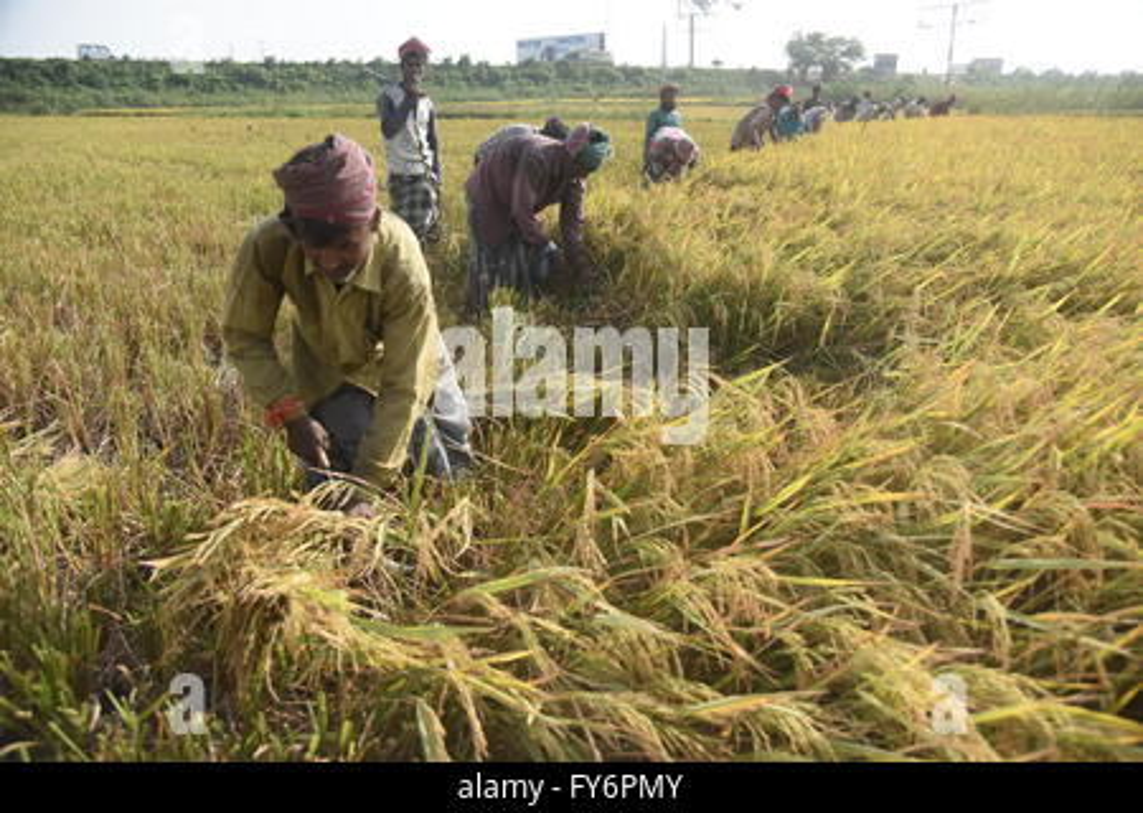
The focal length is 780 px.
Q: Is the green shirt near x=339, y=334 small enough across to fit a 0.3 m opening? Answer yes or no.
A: no
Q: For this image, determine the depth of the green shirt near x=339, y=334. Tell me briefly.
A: Depth: 2.09 m.
